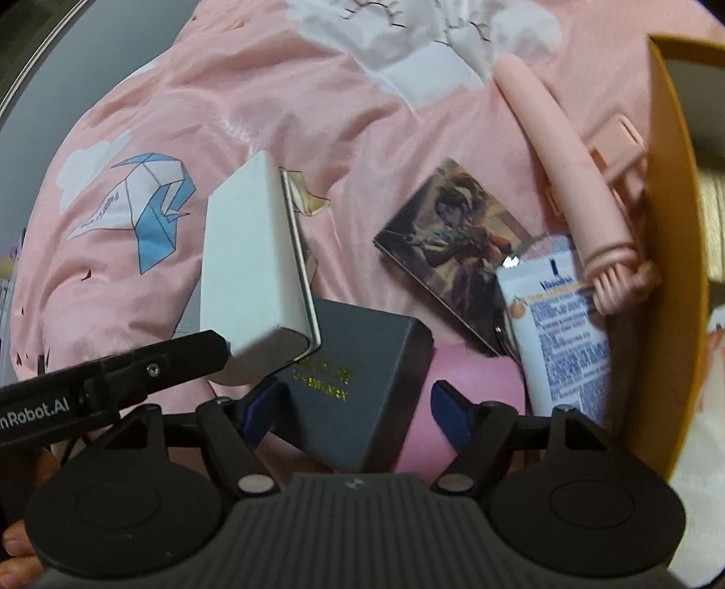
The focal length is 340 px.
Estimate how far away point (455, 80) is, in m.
0.20
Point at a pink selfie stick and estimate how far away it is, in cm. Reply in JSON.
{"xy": [571, 181], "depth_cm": 13.1}
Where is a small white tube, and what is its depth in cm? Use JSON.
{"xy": [562, 326], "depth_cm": 13.3}
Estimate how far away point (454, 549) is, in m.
0.04
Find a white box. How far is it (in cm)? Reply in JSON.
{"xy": [254, 253], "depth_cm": 17.0}
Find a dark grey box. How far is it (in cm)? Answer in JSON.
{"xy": [362, 385], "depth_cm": 13.9}
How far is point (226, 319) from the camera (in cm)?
15.9
